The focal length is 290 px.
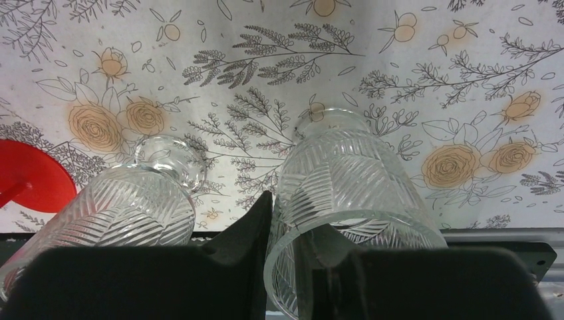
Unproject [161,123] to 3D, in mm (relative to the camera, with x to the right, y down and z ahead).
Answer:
(-87, -28, 203)

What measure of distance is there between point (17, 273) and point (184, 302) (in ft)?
0.461

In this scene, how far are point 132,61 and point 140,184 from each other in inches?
3.13

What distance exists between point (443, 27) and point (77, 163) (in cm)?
27.5

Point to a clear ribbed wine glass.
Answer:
(346,180)

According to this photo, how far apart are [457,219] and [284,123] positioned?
166 mm

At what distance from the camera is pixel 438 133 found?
194 millimetres

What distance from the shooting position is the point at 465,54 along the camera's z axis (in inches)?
6.50

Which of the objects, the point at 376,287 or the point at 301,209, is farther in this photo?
the point at 301,209

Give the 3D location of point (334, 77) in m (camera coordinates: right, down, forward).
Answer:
(0.031, -0.053, 0.177)

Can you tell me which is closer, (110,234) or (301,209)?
(301,209)

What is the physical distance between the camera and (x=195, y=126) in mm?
203

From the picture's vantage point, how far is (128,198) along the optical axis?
0.151 m

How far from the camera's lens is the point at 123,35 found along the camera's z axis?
171 millimetres

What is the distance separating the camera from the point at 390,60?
170 mm

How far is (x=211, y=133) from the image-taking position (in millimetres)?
205

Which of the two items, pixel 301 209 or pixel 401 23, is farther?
pixel 401 23

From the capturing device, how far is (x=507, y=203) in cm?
22.3
